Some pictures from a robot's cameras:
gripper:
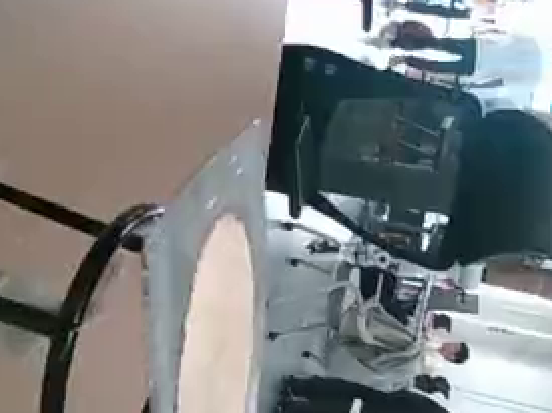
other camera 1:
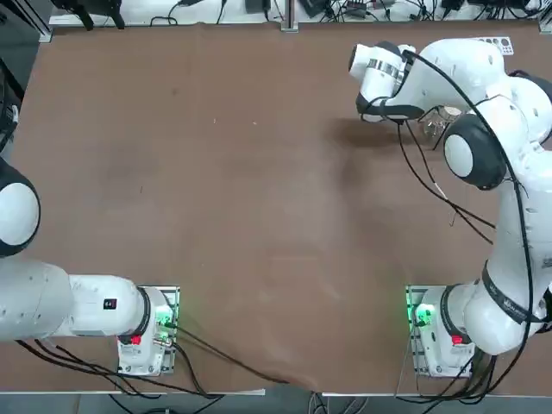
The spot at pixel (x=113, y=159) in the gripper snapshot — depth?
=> about 1.5 ft
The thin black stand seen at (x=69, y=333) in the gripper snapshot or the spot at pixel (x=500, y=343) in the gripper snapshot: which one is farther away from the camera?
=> the spot at pixel (x=500, y=343) in the gripper snapshot
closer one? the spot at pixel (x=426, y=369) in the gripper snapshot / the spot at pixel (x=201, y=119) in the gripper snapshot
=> the spot at pixel (x=201, y=119) in the gripper snapshot
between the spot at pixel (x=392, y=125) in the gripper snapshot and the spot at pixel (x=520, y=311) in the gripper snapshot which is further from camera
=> the spot at pixel (x=520, y=311) in the gripper snapshot
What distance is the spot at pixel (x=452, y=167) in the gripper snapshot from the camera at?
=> about 5.9 ft
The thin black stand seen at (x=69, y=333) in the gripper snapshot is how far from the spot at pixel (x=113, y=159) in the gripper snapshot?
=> about 1.0 ft
